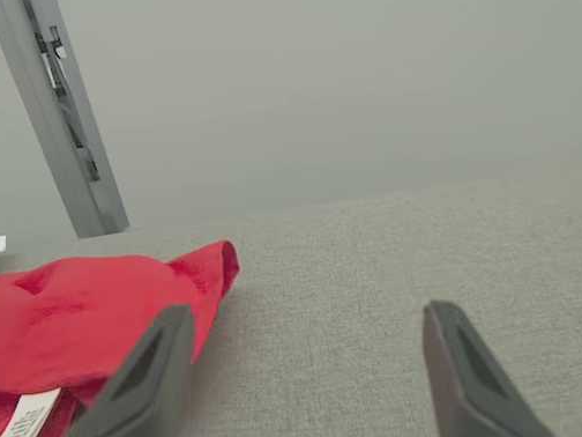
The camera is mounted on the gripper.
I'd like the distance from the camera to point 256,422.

9.6in

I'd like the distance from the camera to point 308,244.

15.7in

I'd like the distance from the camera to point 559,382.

9.6in

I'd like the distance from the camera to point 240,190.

30.2in

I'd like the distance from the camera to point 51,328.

10.7in

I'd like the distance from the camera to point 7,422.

9.8in

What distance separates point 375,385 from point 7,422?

6.5in

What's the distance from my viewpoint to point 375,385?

10.0in

